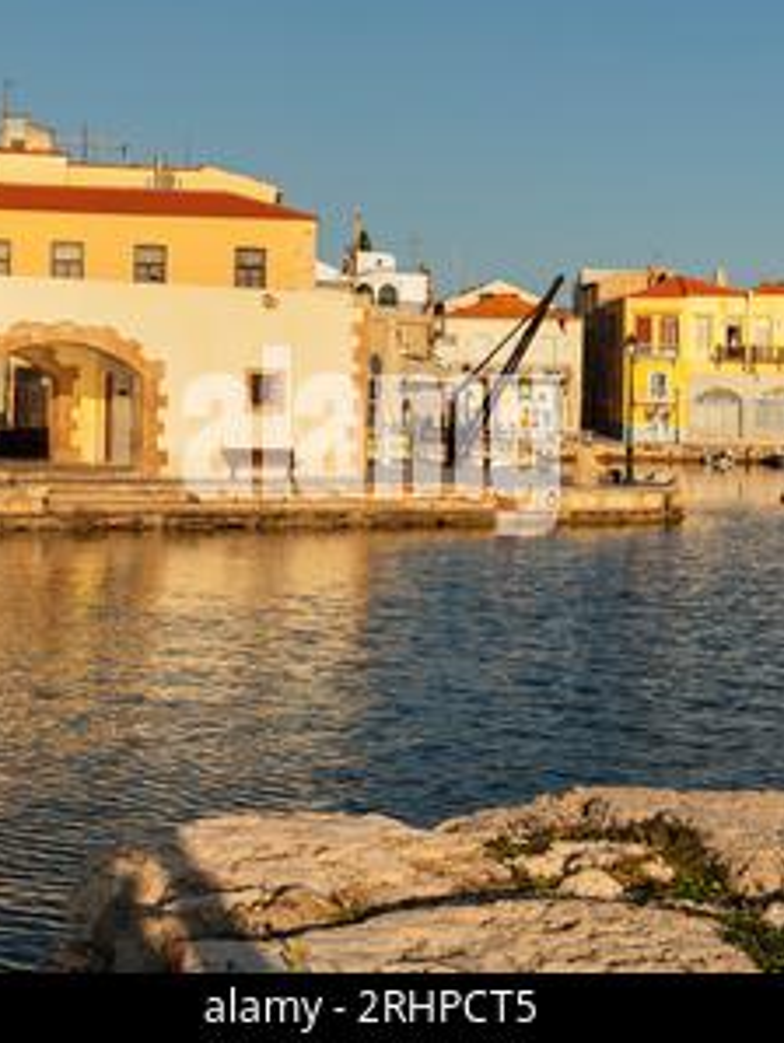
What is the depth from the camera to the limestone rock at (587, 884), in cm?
799.4
